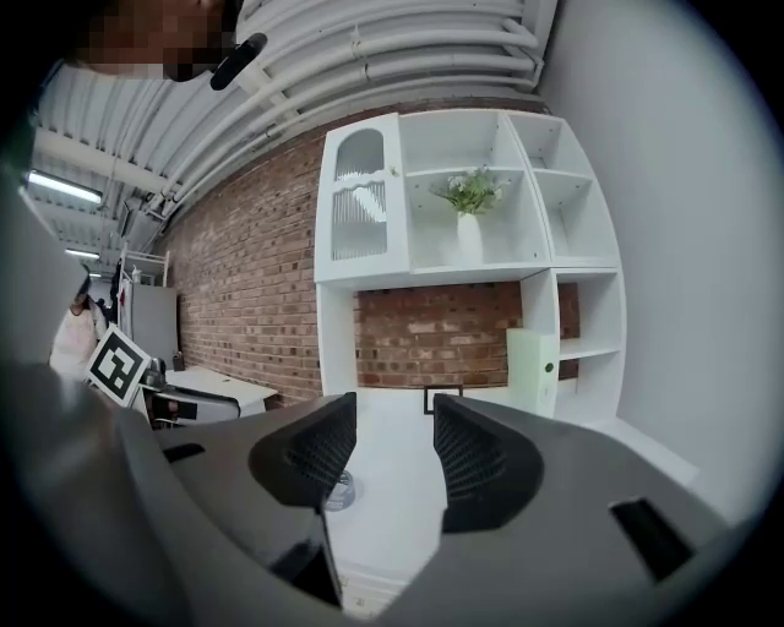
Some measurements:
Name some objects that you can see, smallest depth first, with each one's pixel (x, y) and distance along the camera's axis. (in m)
- green leafy plant: [475, 191], 0.458 m
- white vase: [471, 251], 0.531 m

